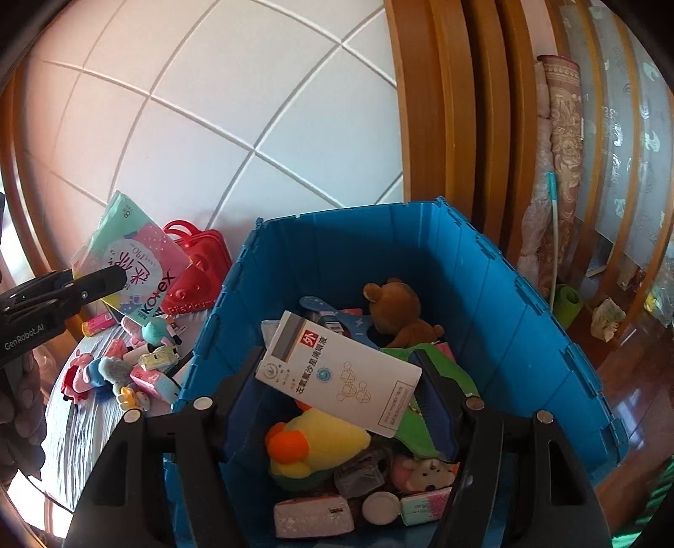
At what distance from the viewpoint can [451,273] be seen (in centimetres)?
47.5

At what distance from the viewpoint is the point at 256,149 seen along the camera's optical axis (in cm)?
67.5

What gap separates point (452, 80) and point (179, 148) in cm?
81.7

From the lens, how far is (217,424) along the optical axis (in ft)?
0.217

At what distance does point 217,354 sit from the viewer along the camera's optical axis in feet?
0.878

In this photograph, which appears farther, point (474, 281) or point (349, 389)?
point (474, 281)

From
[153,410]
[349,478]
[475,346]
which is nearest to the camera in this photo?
[349,478]

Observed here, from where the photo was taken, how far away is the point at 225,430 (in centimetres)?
6.5

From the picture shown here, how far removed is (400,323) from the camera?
51.7 centimetres

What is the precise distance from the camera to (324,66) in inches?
21.69

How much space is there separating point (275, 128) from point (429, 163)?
46.1 cm

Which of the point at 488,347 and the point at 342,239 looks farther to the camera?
the point at 342,239

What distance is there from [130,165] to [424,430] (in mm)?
1054

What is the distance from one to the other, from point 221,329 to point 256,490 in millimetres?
209

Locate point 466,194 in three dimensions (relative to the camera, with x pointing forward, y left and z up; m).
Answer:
(0.688, -0.397, 0.279)

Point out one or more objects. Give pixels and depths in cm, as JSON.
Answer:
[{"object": "brown teddy bear", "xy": [400, 312], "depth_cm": 51.6}, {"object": "yellow duck plush", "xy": [316, 447], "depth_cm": 23.9}, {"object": "crate", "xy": [506, 304], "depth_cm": 29.8}]

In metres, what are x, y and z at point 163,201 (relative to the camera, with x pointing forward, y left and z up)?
(0.701, 0.583, 0.285)

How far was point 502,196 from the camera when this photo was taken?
0.702 meters
